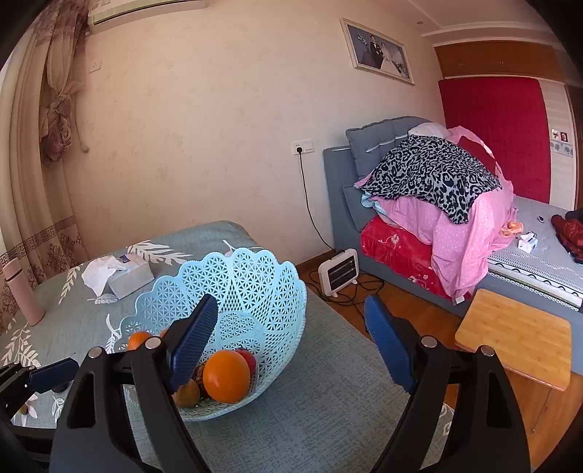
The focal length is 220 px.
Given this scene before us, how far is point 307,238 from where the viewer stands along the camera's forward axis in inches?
66.38

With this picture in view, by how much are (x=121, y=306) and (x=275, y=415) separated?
0.333 metres

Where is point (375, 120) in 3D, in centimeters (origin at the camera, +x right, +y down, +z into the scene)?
(79.7, -108.9, 175.0)

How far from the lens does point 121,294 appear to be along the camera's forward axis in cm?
33.1

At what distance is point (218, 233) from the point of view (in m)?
0.543

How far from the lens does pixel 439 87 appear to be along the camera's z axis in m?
2.269

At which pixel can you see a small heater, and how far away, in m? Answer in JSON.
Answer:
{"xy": [339, 271], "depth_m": 1.406}

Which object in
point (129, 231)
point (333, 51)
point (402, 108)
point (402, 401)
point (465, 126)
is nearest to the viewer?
point (402, 401)

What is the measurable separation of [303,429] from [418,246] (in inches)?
48.29

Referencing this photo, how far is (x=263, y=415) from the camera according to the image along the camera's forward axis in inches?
5.49

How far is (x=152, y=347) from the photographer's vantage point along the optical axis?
0.065m

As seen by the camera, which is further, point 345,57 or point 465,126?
point 465,126

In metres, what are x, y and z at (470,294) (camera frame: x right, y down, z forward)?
(0.884, 0.272, 0.798)

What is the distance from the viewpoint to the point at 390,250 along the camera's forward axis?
1.277m

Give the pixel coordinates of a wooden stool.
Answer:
[517,335]

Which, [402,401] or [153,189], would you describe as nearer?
[402,401]

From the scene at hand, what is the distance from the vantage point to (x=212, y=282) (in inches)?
11.35

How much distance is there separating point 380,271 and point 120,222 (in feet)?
5.467

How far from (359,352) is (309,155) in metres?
1.517
